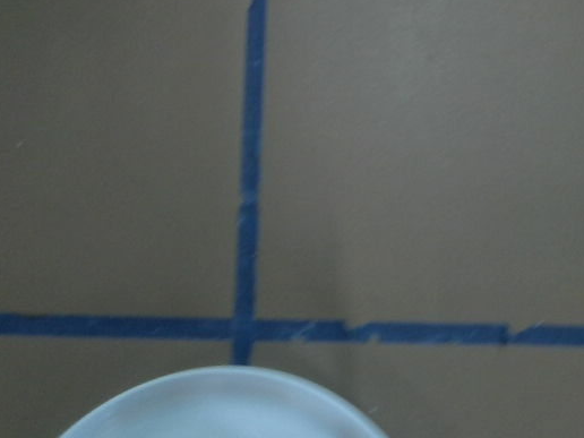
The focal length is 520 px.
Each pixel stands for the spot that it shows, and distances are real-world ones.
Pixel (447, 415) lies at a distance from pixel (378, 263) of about eight centimetres.
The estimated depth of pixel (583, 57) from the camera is twenty-eight centimetres.
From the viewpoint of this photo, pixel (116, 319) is twenty-six centimetres away.
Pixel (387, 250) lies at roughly twenty-six centimetres from the camera.
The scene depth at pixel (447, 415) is twenty-five centimetres.
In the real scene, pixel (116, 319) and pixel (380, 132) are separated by sixteen centimetres, point to point.
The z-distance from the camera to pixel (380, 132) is twenty-seven centimetres.
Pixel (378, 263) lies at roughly twenty-six centimetres from the camera.
